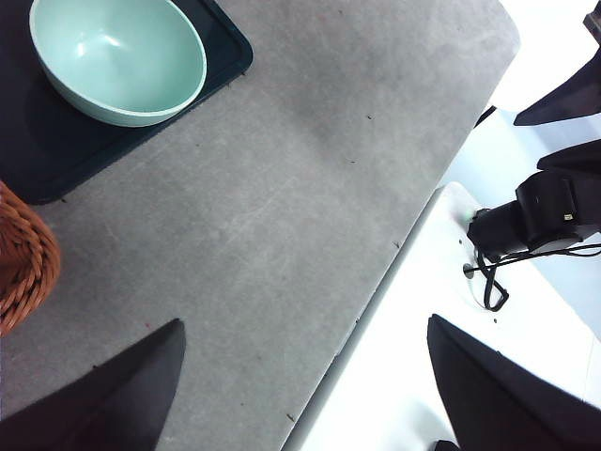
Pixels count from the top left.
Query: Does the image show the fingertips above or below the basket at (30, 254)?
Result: below
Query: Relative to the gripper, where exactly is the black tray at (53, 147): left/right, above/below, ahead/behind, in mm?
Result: left by 189 mm, up by 14 mm, forward by 213 mm
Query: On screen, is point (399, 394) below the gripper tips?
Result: yes
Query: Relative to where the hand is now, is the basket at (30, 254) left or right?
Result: left
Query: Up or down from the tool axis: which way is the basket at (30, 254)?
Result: down
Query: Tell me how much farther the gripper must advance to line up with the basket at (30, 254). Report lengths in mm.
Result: approx. 118 mm
